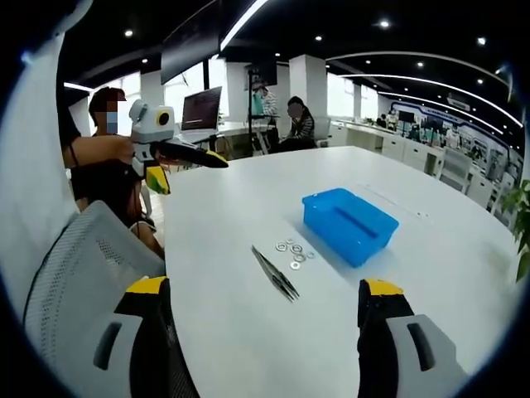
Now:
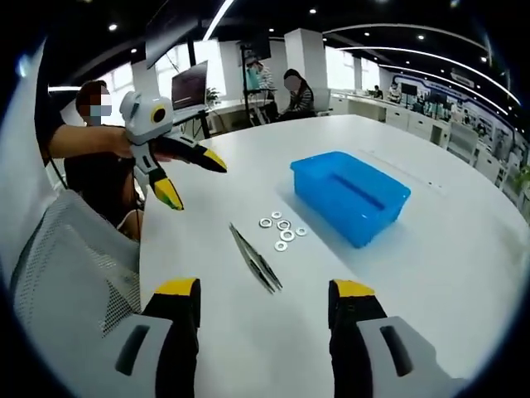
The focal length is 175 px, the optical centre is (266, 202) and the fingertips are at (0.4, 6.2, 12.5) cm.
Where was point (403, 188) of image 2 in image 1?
[393, 221]
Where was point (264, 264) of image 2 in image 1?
[283, 279]
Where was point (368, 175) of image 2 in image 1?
[364, 209]
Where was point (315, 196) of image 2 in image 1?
[321, 225]
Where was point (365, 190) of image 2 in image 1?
[362, 222]
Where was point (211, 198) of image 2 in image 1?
[230, 223]
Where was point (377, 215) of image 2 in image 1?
[370, 242]
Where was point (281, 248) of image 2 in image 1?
[295, 267]
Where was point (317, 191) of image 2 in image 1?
[323, 221]
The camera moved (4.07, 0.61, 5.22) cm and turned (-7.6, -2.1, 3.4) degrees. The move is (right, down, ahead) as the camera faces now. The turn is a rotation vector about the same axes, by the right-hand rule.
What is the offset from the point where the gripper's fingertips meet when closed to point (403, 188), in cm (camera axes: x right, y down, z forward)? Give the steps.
In image 1: (393, 221)
Lens distortion: too large to triangulate
Estimated depth ~ 19.8 cm
Right of the camera ~ 20.2 cm
Down from the camera ~ -2.0 cm
Offset = (right, down, depth) - fingertips = (20.2, -2.0, 19.8) - (0.4, 6.2, 12.5) = (19.8, -8.2, 7.3) cm
Between the fingers? no
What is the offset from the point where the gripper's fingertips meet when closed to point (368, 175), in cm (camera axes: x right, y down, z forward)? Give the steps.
In image 1: (364, 209)
Lens distortion: too large to triangulate
Estimated depth ~ 26.1 cm
Right of the camera ~ 17.5 cm
Down from the camera ~ -4.6 cm
Offset = (right, down, depth) - fingertips = (17.5, -4.6, 26.1) - (0.4, 6.2, 12.5) = (17.1, -10.8, 13.6) cm
Between the fingers? no
